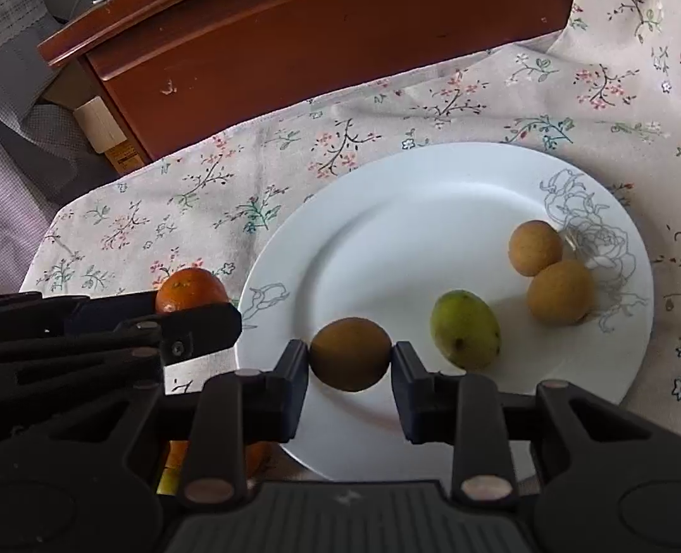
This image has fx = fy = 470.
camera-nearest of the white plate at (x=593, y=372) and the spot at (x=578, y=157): the white plate at (x=593, y=372)
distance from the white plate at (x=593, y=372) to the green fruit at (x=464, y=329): 57mm
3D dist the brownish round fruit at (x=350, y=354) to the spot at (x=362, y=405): 72mm
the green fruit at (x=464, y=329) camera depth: 182mm
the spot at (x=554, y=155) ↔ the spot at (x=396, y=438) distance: 189mm
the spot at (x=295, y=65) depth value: 354mm
